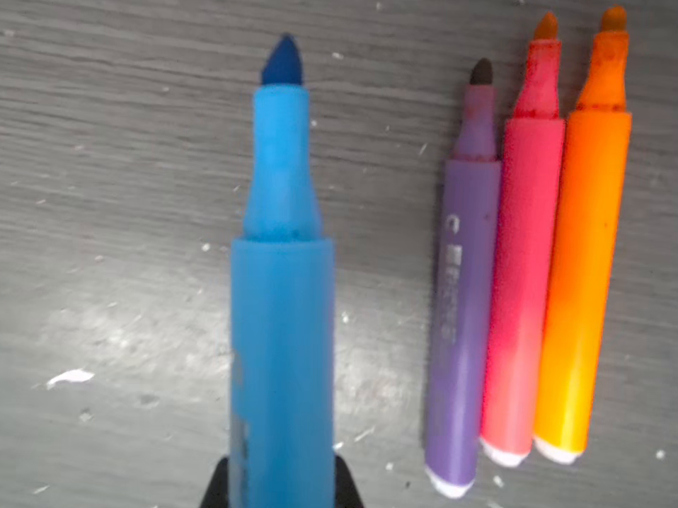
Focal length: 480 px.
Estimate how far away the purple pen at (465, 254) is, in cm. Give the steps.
Physical span ≈ 12.3 cm
Edges: (447, 496), (481, 60)
Apparent span = √((481 - 447)² + (496 - 60)²) = 437 px
Distance from the camera = focal length × physical span / apparent span = 480 × 12.3 / 437 = 13.5 cm
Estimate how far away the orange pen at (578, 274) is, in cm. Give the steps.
Physical span ≈ 12.1 cm
Edges: (554, 460), (614, 7)
Apparent span = √((614 - 554)² + (460 - 7)²) = 457 px
Distance from the camera = focal length × physical span / apparent span = 480 × 12.1 / 457 = 12.7 cm
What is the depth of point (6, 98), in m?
0.15
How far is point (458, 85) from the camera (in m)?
0.14
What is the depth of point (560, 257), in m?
0.13
